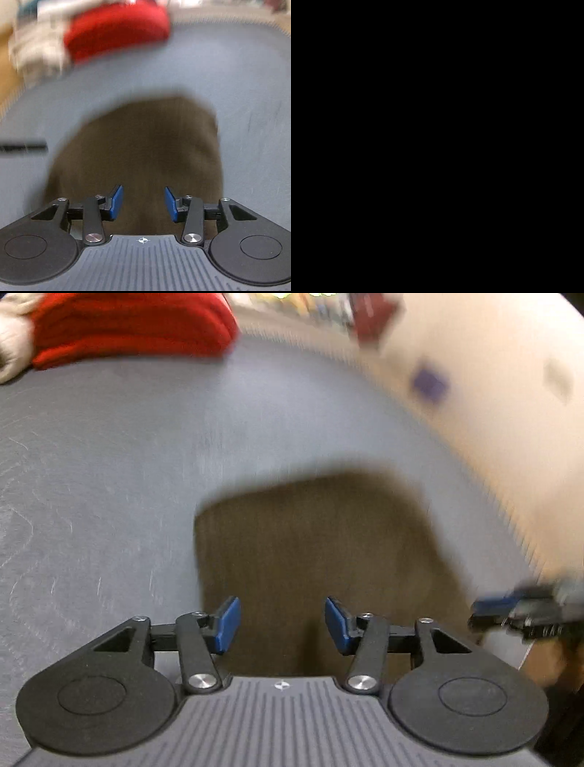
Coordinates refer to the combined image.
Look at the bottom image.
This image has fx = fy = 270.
- Estimate depth: the grey desk located at [109, 482]. I need it in inches.
- 10.6 inches
- Say how far the spot at [377, 431] is from the grey desk located at [109, 482]. I need it in inches.
- 23.3 inches
- The spot at [377, 431] or the spot at [101, 471], which one's closer?
- the spot at [101, 471]
- Give the depth of the spot at [105, 547] relative to the camera. I need it in inches.
- 8.8 inches
- Which is closest to the camera between the spot at [500, 560] and the spot at [268, 311]?
- the spot at [500, 560]
